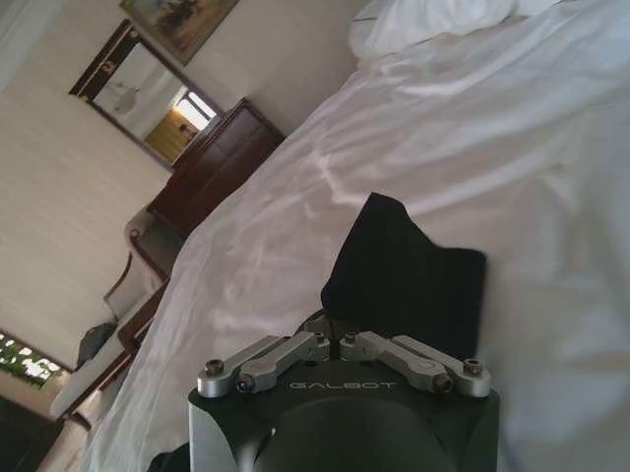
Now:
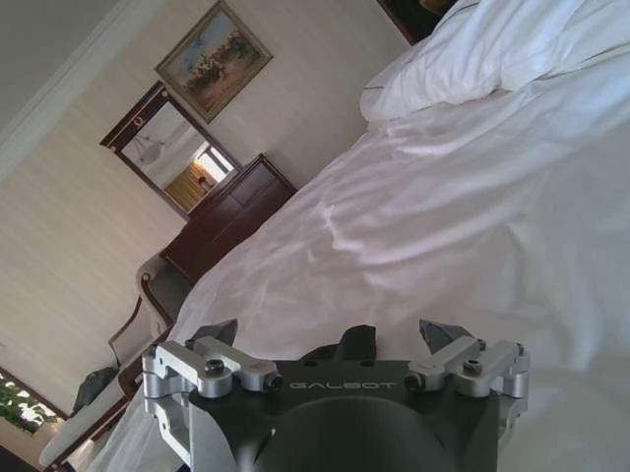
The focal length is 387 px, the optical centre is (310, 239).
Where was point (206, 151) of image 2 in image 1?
[184, 97]
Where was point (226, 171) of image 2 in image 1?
[208, 118]
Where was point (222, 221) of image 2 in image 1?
[208, 172]
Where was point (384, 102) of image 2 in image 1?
[378, 35]
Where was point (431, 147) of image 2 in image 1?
[437, 87]
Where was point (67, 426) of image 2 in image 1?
[73, 379]
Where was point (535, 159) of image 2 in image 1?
[567, 98]
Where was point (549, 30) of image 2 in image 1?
out of view
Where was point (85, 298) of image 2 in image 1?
[74, 256]
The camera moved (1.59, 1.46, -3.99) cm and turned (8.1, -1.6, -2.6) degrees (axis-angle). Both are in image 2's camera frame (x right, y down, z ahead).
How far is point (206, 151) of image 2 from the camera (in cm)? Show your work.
Match in image 1: (184, 97)
Lens distortion: small
With the camera's turn undone = (184, 97) rotated by (-8.1, 1.6, 2.6) degrees = (206, 152)
Disparity in y = 152 - 151 = 1 px, too small to triangulate
Estimated depth ~ 335.2 cm
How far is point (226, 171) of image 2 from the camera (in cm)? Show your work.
Match in image 1: (208, 118)
Lens distortion: small
With the camera's turn undone = (208, 118) rotated by (-8.1, 1.6, 2.6) degrees = (227, 172)
Disparity in x = 227 - 226 = 1 px, too small to triangulate
Estimated depth ~ 340.0 cm
